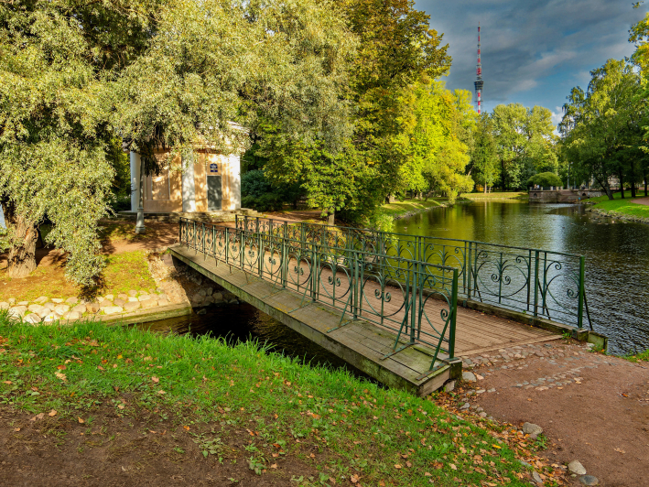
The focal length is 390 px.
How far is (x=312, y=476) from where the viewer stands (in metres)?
3.19

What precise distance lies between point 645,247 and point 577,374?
2065cm

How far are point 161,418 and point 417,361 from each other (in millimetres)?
3009

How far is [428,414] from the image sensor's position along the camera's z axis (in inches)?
168

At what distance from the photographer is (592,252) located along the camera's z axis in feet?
65.5

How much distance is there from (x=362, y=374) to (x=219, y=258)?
574 cm

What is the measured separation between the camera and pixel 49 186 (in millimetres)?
8481

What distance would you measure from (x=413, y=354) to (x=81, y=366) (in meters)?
4.08

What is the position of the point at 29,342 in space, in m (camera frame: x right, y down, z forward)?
(-3.85, 1.30, 5.04)

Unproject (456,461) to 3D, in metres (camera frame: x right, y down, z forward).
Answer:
(1.20, 1.98, 3.55)

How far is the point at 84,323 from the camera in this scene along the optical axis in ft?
21.1

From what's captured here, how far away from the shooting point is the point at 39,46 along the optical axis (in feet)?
28.9

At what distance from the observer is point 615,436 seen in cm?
383

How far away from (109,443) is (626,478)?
14.3 ft

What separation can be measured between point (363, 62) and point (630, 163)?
129 feet

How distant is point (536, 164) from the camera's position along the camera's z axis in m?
72.7

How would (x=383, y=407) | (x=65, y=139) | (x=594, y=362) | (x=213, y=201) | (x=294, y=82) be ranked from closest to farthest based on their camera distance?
(x=383, y=407) < (x=594, y=362) < (x=65, y=139) < (x=294, y=82) < (x=213, y=201)

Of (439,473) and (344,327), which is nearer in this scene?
(439,473)

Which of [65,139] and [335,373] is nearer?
[335,373]

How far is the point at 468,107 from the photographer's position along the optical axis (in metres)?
47.9

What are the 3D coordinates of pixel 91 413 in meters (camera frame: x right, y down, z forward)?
(-2.20, 1.60, 3.65)

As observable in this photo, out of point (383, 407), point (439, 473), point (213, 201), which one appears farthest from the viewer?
point (213, 201)

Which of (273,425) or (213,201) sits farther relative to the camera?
(213,201)
